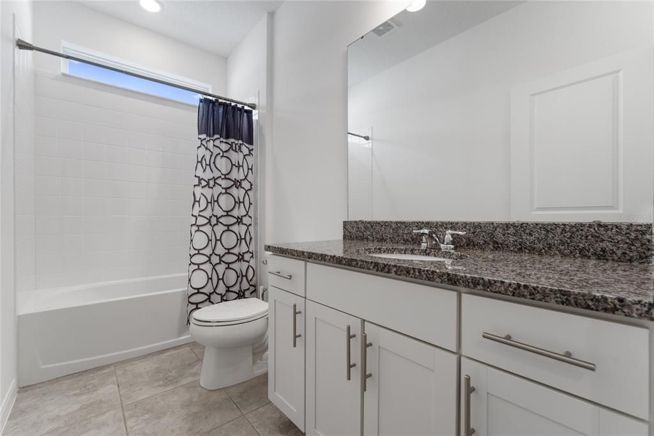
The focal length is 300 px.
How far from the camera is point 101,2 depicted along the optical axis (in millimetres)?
2375

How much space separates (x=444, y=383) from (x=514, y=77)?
1.11 meters

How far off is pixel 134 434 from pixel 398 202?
167cm

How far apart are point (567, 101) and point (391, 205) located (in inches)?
31.6

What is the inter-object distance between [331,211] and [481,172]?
0.91 meters

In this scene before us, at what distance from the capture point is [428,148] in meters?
1.41

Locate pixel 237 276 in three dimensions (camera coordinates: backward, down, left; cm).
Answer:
(-243, 48, 74)

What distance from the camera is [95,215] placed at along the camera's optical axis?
8.28 feet

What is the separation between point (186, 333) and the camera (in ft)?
7.74

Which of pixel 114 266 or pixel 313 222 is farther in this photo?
pixel 114 266

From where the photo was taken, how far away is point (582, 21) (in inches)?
38.6

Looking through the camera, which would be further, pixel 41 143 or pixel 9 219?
pixel 41 143

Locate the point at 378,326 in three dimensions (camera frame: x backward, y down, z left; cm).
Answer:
(-92, 34, -16)

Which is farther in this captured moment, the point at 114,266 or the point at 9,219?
the point at 114,266

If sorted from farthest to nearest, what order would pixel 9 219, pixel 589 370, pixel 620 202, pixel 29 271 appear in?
pixel 29 271
pixel 9 219
pixel 620 202
pixel 589 370

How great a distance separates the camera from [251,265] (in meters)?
2.53

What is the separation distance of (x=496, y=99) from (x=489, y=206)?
1.40ft

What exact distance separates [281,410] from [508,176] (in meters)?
1.39

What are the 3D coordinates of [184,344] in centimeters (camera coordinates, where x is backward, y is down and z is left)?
(-234, 100, 112)

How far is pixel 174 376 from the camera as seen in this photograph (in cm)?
187

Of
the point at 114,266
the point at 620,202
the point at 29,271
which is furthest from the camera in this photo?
the point at 114,266

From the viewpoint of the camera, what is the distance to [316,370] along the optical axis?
1.16 meters

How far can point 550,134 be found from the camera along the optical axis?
3.38ft
